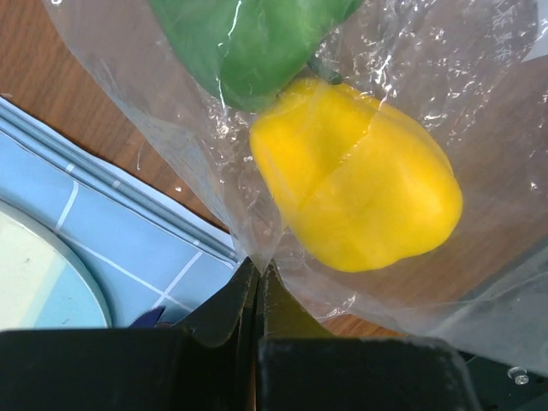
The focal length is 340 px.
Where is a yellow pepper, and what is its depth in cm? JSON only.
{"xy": [362, 184], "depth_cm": 13.3}
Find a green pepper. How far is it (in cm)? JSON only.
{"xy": [242, 47], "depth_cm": 12.7}
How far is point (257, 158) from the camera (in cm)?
15.1
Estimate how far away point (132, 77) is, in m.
0.17
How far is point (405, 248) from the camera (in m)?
0.13
